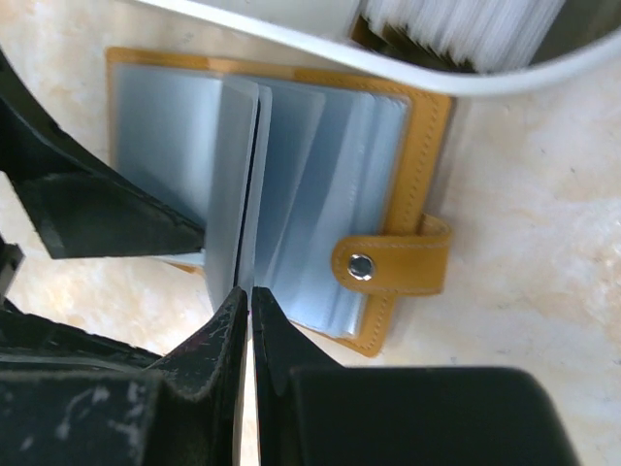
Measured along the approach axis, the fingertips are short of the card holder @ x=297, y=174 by 5 centimetres.
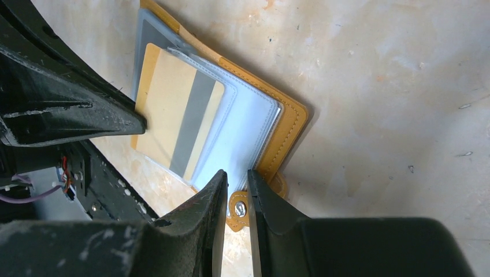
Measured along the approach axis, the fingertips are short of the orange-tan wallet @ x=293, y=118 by 1 centimetre.
